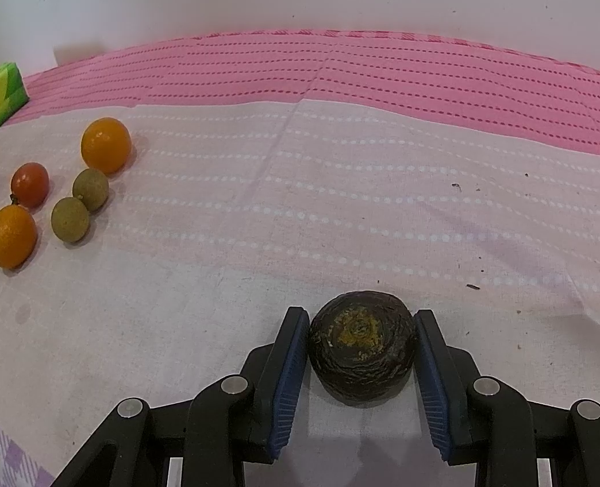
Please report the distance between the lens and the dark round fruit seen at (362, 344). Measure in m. 0.102 m.
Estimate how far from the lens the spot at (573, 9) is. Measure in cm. 20.8 cm.
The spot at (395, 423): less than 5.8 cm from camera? No.
